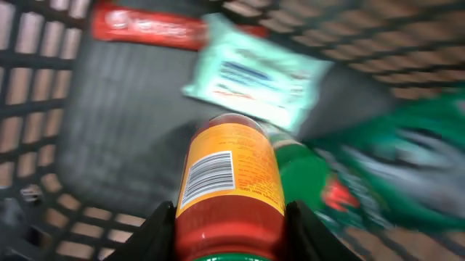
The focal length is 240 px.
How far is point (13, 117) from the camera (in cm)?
16.4
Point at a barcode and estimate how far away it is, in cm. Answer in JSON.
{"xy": [211, 176], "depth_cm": 8.7}
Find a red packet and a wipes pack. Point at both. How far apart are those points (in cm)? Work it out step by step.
Red packet: at (121, 24), depth ≈ 20.7 cm
Wipes pack: at (256, 78), depth ≈ 22.4 cm
Difference in the image plane ≈ 12.8 cm
Depth difference = 22.4 - 20.7 = 1.7 cm
Total distance = √(difference in the image plane² + depth difference²) = √(12.8² + 1.7²) = 12.9 cm
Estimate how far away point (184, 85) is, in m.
0.242
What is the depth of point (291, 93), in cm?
23.7
